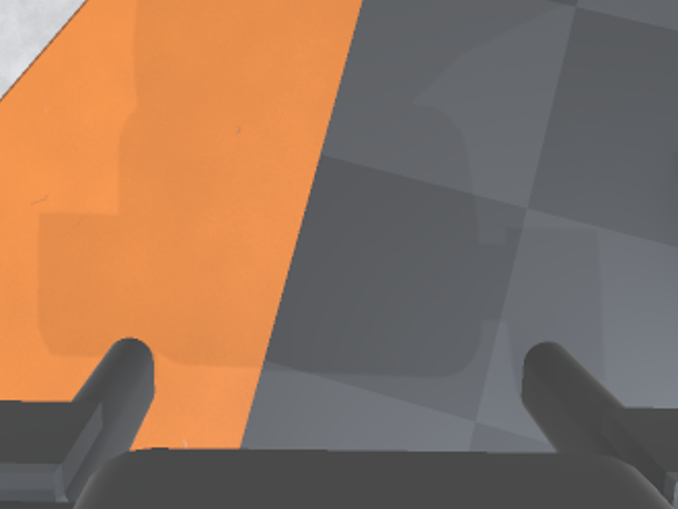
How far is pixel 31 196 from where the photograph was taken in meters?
0.16

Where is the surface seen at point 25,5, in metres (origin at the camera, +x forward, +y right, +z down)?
(0.889, -0.486, -0.387)

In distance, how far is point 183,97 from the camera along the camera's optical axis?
0.17 m

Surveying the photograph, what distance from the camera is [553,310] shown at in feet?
0.54

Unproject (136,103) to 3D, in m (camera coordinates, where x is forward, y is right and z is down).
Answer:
(0.165, -0.056, -0.042)

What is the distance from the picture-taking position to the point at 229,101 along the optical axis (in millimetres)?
165

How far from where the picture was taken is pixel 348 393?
0.16 meters

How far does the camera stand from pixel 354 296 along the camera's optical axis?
0.17 m

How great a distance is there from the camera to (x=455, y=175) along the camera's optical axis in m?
0.17

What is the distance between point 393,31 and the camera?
0.17m

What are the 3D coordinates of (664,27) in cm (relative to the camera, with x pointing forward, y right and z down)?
(16.8, 8.7, -6.1)

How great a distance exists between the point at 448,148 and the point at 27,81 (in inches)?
4.69

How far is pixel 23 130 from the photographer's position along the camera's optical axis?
16.4cm
